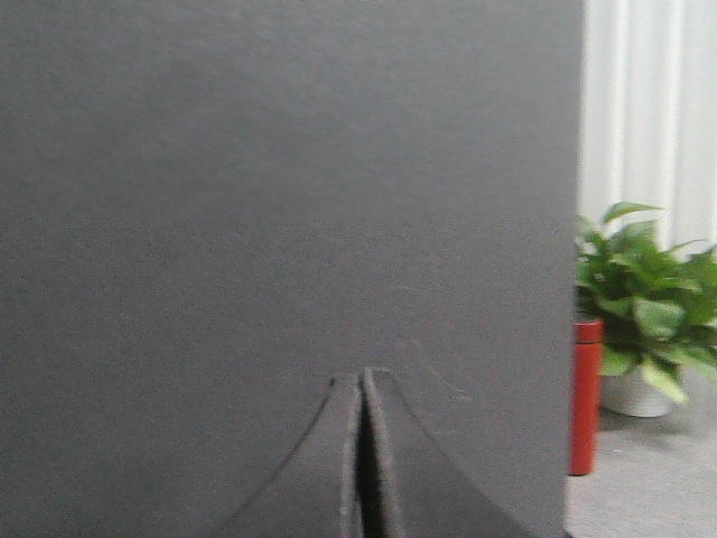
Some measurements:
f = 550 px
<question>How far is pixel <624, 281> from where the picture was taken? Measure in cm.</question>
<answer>Roughly 90.7 centimeters.</answer>
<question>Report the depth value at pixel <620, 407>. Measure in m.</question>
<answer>About 0.946 meters from the camera.</answer>
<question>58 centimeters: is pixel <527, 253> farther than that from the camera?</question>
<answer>no</answer>
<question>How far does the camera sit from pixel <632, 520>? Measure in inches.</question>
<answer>It's roughly 27.5 inches from the lens.</answer>
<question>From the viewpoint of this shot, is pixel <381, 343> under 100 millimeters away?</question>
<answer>no</answer>
